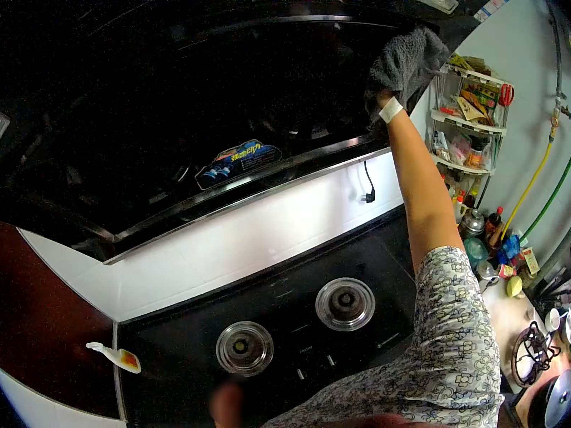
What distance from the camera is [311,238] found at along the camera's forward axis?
859 millimetres

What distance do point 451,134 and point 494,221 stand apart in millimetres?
461

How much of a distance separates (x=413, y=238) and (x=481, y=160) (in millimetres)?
830

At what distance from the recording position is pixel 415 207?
0.871ft

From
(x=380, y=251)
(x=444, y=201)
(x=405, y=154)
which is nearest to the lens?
(x=444, y=201)

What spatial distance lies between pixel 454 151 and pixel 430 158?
0.688 meters

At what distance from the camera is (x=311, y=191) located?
723 mm

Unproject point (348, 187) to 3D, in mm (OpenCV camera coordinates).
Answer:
(236, -101, 792)

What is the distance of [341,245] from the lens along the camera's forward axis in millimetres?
955

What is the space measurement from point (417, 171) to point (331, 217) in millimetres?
579

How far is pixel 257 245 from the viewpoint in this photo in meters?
0.776

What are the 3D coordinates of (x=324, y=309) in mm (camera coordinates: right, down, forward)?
(139, 349, 734)

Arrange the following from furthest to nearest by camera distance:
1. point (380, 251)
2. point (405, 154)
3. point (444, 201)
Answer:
point (380, 251) > point (405, 154) > point (444, 201)

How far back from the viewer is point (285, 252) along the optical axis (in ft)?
2.799

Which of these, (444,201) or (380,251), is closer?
(444,201)

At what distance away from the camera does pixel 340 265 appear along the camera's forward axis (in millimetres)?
997

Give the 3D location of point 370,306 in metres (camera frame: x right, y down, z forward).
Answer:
(0.309, 0.335, 0.703)

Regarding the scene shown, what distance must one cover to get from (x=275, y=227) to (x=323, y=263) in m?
0.362

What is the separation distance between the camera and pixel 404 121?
0.284 m

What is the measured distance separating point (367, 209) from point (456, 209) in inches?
17.46

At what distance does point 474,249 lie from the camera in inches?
26.63

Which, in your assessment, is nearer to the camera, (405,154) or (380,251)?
(405,154)
